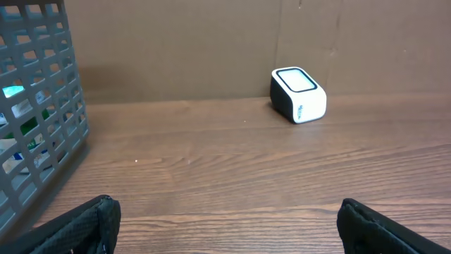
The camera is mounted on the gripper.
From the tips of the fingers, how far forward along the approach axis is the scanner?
390 millimeters more.
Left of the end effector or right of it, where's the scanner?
Confirmed: right.
